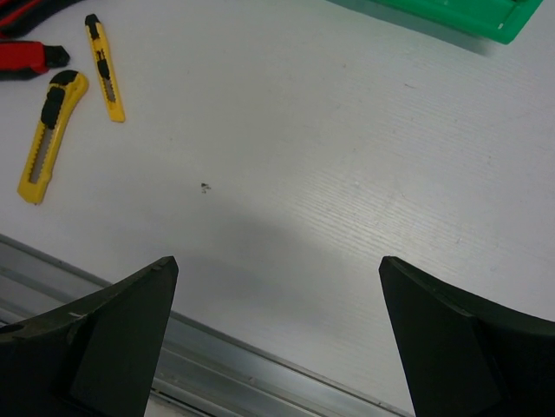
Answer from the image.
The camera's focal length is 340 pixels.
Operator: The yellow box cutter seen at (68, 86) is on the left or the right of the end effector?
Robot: left
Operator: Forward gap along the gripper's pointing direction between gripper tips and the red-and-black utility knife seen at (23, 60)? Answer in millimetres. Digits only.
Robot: 224
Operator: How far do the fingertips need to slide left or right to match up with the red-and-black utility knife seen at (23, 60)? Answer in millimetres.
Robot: left by 228
